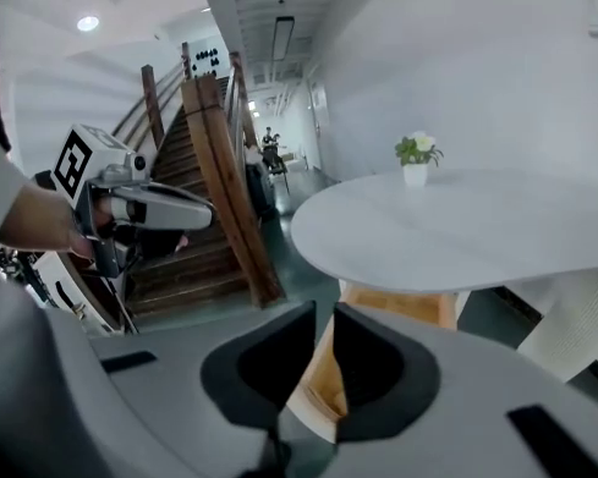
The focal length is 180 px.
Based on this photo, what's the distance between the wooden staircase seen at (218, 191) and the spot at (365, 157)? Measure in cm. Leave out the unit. 170.4
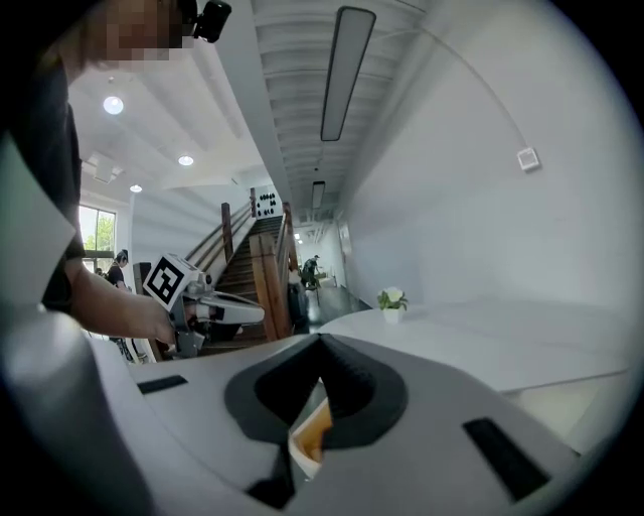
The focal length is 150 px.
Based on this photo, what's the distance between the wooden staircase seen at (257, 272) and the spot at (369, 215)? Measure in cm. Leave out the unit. 177.0
